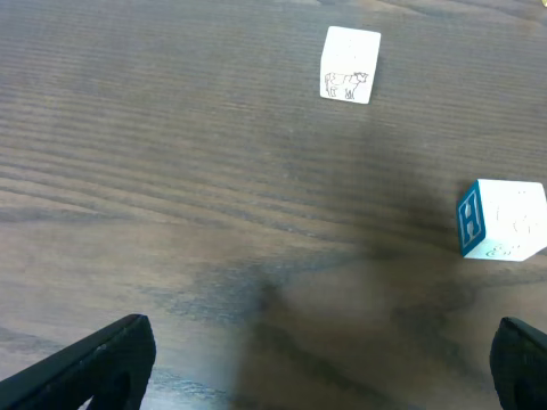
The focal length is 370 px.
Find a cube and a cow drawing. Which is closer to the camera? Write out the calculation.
Cube: pixel (503, 211), depth ≈ 16.5 cm
Cow drawing: pixel (341, 83), depth ≈ 21.5 cm
Depths: 16.5 < 21.5
Answer: cube
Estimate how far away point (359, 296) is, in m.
0.18
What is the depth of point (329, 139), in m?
0.22
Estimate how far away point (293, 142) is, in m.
0.21
